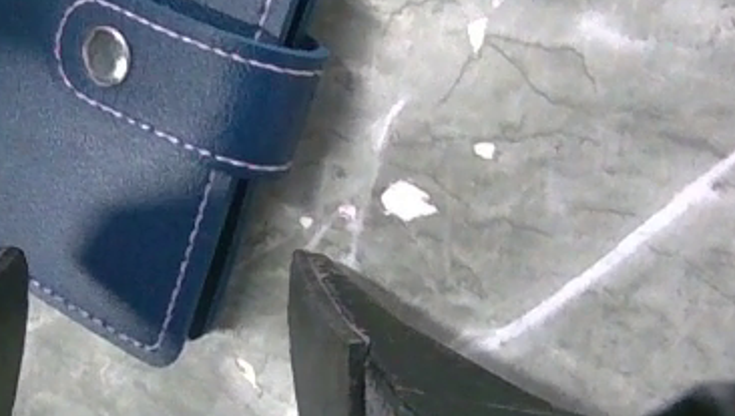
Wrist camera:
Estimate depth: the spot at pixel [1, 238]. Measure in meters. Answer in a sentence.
The spot at pixel [1, 238] has a depth from the camera of 0.160 m.
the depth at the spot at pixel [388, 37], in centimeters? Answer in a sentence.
From the lens, the spot at pixel [388, 37] is about 14.0 cm away.
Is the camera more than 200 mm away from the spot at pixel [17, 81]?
No.
